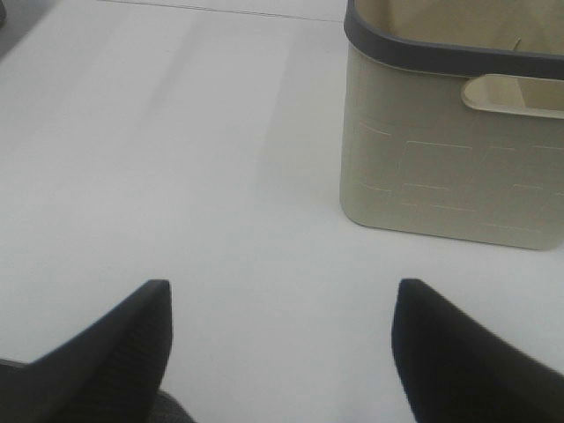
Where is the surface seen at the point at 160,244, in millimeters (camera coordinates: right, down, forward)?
(-115, 46, 419)

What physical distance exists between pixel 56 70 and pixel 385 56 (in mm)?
486

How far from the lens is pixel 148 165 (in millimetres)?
484

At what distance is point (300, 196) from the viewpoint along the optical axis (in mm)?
458

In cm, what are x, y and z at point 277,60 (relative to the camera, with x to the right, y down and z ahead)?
(-0.7, -18.8, 61.1)

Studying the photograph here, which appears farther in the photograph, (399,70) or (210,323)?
(210,323)

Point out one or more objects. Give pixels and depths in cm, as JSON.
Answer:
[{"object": "beige basket", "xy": [448, 166], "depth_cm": 34.1}]

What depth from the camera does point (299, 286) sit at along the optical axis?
1.288 ft

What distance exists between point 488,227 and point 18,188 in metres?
0.463

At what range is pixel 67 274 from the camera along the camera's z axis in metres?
0.399

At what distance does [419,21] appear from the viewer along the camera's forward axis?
565 mm

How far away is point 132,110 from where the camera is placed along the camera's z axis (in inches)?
21.28

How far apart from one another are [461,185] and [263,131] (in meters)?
0.242

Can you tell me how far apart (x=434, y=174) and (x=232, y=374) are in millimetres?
223

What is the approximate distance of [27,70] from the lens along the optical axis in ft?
1.935

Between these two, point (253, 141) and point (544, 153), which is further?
point (253, 141)

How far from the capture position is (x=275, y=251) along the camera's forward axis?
415 mm

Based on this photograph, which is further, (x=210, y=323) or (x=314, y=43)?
(x=314, y=43)
